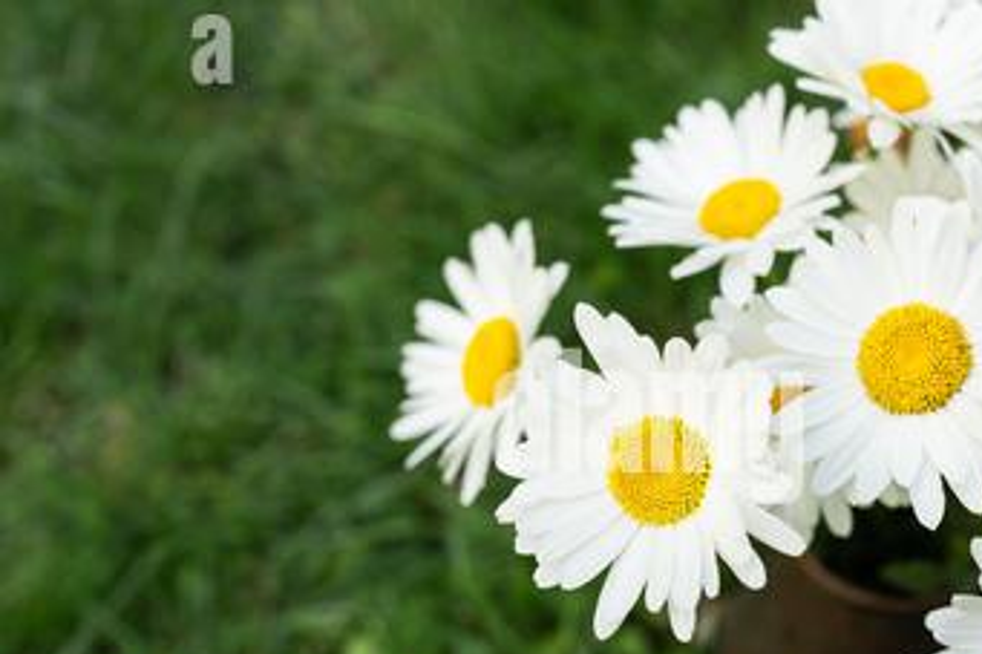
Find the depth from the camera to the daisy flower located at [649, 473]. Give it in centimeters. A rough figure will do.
49
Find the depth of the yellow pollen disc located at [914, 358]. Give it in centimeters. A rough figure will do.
49
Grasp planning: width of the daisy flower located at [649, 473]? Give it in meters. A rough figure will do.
0.07
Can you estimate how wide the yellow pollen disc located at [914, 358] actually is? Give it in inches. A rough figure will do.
1
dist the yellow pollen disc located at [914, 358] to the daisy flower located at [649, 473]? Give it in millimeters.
66
